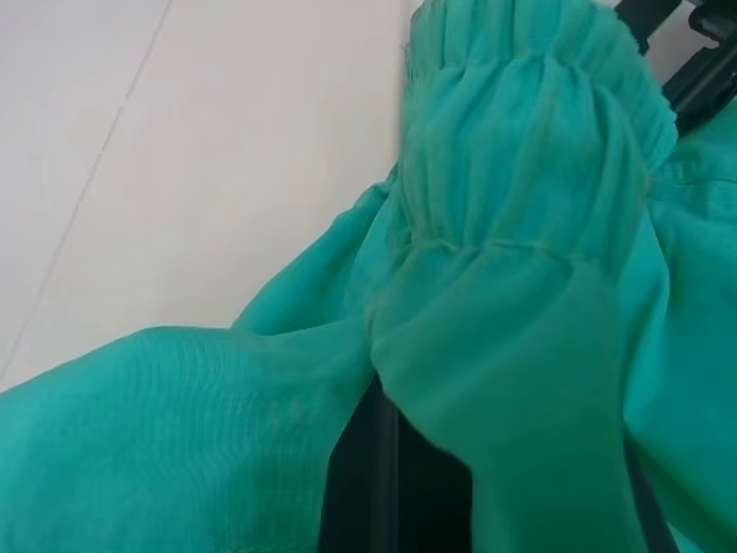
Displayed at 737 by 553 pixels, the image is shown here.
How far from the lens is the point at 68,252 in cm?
26.1

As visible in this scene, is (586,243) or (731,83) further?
(731,83)

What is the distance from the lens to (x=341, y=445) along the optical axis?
0.068 metres

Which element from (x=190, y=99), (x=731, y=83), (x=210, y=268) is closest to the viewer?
(x=731, y=83)

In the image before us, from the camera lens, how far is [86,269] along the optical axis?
25.4cm

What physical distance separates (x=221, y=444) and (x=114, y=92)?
278 millimetres

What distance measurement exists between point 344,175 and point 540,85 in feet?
0.570

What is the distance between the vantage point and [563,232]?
69mm

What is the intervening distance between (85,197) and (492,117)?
0.249m

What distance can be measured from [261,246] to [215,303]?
0.029 meters

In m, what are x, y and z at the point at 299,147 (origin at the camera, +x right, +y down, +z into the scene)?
(-0.030, -0.058, 0.262)

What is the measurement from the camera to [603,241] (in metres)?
0.071

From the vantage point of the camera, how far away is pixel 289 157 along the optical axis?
26.0 cm

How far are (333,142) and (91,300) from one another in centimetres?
12.0

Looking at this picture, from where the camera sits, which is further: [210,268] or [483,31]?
[210,268]

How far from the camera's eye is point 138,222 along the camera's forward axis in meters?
0.261

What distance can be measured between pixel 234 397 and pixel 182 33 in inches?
11.58

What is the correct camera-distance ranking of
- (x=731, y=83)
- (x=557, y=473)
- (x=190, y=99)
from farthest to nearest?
1. (x=190, y=99)
2. (x=731, y=83)
3. (x=557, y=473)

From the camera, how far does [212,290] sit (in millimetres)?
232

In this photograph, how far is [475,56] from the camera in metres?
0.082

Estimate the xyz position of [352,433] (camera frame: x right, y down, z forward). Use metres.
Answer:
(-0.002, 0.018, 0.068)

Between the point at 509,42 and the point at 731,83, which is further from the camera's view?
the point at 731,83

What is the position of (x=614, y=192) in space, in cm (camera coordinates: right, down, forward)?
(3.2, -1.1, 7.3)
